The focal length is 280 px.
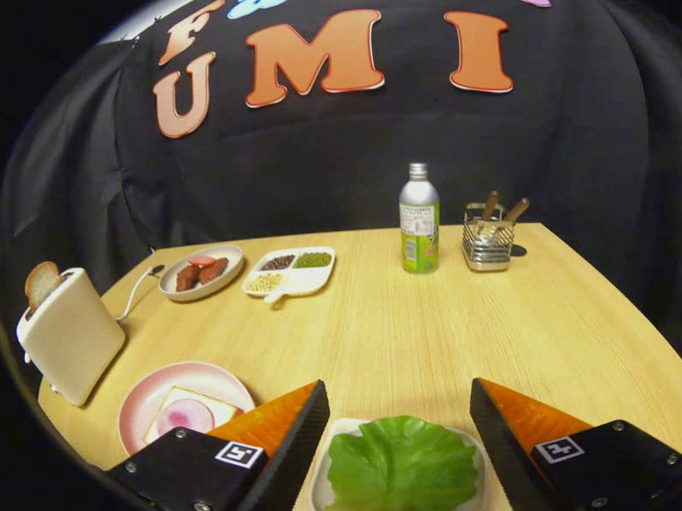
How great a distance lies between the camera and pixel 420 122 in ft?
1.899

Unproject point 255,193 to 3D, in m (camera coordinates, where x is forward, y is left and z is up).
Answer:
(0.809, 0.263, 0.210)

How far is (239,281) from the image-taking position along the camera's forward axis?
0.523 m

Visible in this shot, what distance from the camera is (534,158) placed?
0.536m

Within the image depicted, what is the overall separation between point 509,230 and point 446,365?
25.5 centimetres

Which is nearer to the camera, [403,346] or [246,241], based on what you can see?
[403,346]

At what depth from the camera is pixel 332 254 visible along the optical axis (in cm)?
54.0

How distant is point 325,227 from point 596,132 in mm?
813

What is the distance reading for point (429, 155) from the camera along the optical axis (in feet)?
2.017

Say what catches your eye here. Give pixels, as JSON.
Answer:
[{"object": "toaster", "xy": [71, 335]}, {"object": "pink plate", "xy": [141, 397]}, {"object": "bread slice", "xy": [41, 284]}, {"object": "lettuce leaf", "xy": [399, 477]}]

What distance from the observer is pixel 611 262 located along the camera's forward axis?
55.4cm

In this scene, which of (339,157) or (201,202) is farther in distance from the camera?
(201,202)

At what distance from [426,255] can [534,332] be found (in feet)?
0.699

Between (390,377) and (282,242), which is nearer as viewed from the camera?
(390,377)

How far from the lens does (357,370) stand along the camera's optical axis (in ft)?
0.944

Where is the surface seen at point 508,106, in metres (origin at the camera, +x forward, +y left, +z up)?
(0.493, -0.365, 0.419)

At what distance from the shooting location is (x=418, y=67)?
506 mm

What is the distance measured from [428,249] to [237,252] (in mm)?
416
